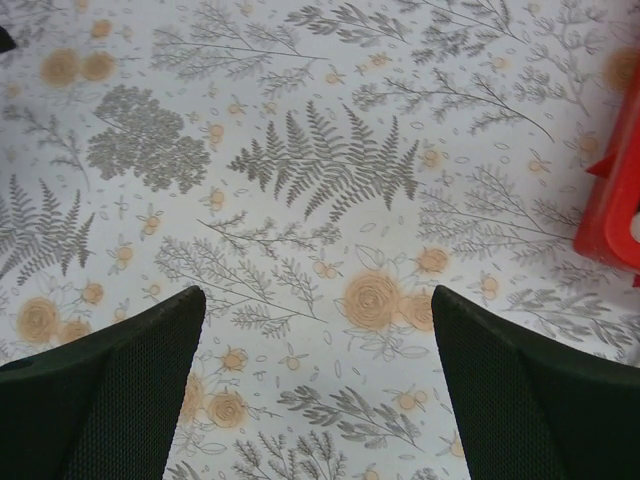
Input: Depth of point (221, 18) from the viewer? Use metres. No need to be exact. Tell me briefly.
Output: 0.36 metres from the camera.
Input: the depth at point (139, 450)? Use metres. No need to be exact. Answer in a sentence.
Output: It's about 0.10 metres away.
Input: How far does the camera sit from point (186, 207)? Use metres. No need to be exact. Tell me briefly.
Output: 0.33 metres.
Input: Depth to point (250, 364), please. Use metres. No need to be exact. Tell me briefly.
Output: 0.31 metres or so.
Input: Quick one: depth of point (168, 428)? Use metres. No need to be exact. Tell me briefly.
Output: Close to 0.11 metres.
